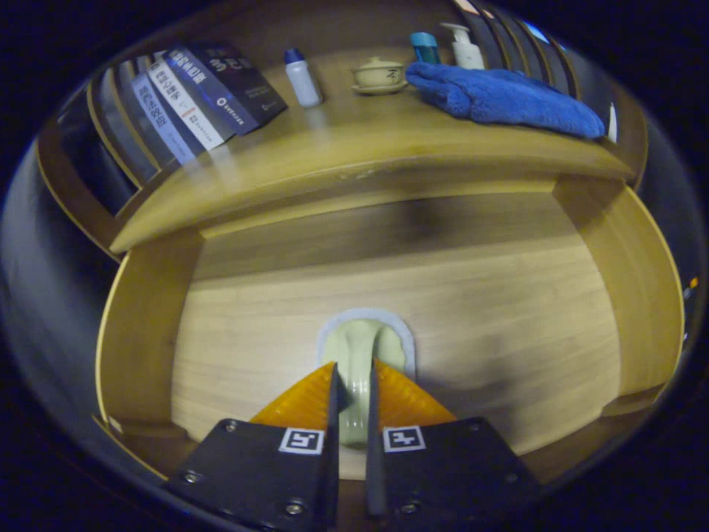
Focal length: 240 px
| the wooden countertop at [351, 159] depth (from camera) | 14 cm |
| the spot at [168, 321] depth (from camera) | 22 cm |
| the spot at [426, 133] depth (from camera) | 15 cm |
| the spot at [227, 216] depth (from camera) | 29 cm |
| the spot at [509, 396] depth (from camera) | 14 cm |
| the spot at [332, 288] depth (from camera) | 23 cm |
